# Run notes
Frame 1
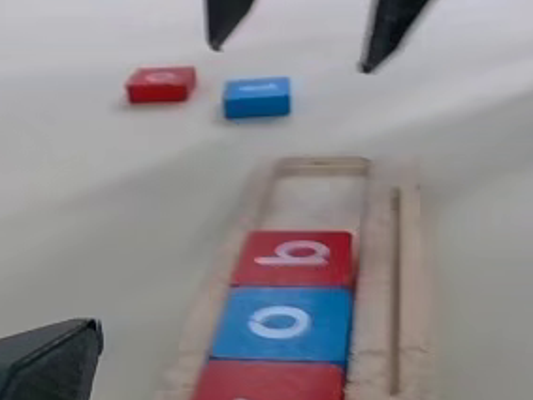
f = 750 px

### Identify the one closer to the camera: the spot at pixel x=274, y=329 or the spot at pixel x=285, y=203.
The spot at pixel x=274, y=329

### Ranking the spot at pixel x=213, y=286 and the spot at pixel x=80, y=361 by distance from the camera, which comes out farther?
The spot at pixel x=213, y=286

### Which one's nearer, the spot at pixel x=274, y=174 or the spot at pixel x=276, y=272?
The spot at pixel x=276, y=272

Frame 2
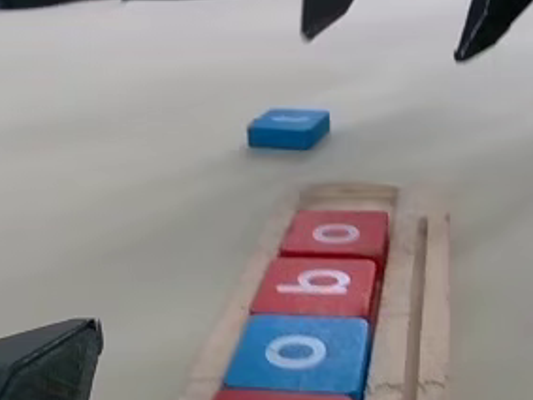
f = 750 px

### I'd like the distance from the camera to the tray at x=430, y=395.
15.2 cm

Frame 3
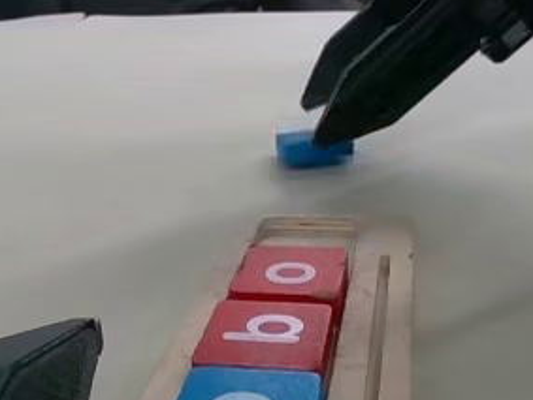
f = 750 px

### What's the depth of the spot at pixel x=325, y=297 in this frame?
19.0 cm

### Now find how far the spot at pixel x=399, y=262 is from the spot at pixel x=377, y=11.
14.7 cm

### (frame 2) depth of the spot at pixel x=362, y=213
23.5 cm

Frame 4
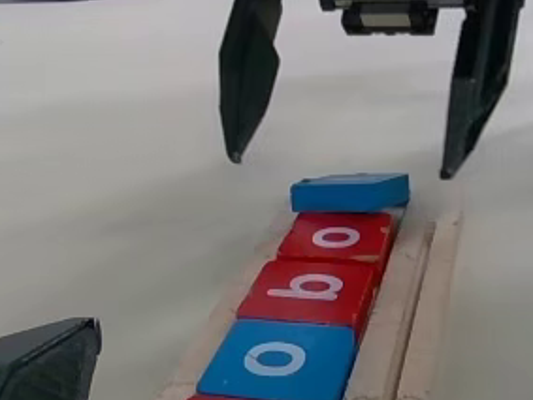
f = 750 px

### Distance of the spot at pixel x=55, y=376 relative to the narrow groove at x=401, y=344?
10.4 cm

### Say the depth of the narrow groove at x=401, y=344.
16.9 cm

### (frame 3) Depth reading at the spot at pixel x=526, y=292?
21.2 cm

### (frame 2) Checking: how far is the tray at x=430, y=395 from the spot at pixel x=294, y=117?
19.7 cm

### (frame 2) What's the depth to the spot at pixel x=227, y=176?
31.0 cm

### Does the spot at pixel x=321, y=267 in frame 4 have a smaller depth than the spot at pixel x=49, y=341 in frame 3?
No

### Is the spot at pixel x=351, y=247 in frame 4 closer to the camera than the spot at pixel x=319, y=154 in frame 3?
Yes

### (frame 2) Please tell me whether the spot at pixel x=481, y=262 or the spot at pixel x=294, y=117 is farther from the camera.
The spot at pixel x=294, y=117

